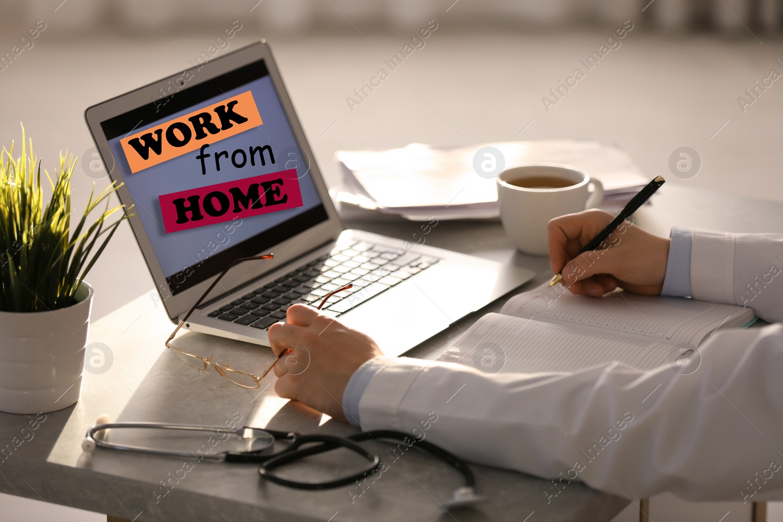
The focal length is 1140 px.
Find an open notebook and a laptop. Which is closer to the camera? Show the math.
Open notebook: pixel (588, 330), depth ≈ 95.8 cm
Laptop: pixel (263, 203), depth ≈ 109.8 cm
Compare the depths: 95.8 < 109.8
Answer: open notebook
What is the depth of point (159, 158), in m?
1.011
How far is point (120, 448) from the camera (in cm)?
81.8
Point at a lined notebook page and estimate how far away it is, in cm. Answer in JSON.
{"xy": [630, 314], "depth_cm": 98.8}
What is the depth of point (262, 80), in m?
1.112
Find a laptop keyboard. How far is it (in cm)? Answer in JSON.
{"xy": [326, 280], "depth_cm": 106.4}
